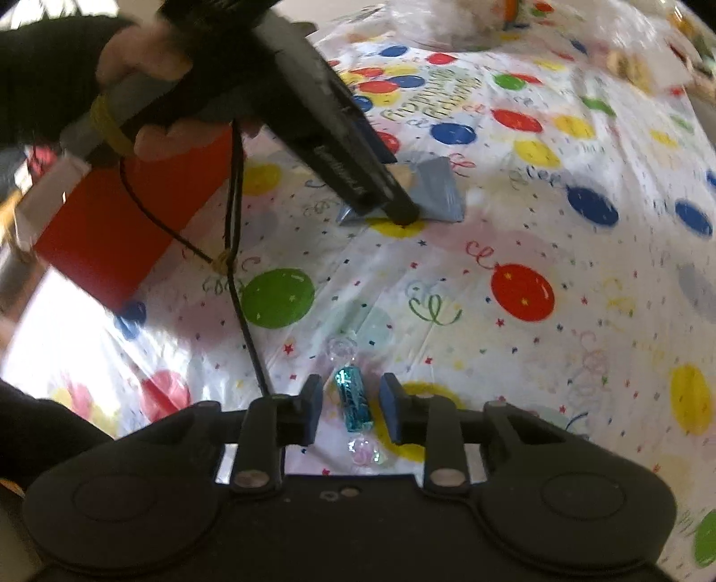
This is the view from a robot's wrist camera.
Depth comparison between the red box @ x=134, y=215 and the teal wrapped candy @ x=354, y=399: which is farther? The red box, it's more distant.
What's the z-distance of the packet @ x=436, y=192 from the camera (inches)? About 8.2 inches.
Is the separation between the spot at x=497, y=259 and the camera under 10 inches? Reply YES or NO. YES
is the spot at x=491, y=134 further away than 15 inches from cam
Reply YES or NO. NO
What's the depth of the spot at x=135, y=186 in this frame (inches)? 8.0 inches or so.
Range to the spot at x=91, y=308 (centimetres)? It's about 23.9 centimetres away.
